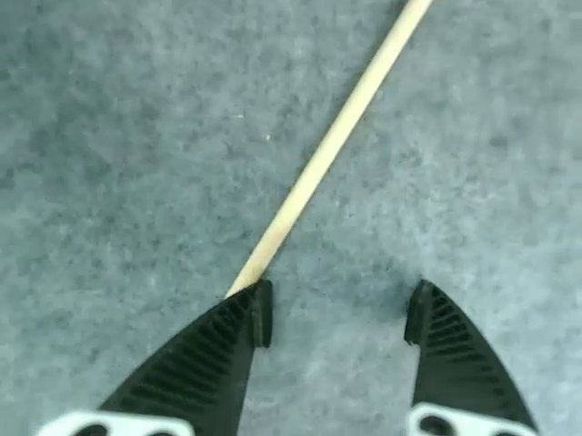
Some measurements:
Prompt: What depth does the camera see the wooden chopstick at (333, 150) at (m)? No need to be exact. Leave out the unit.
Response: 0.12

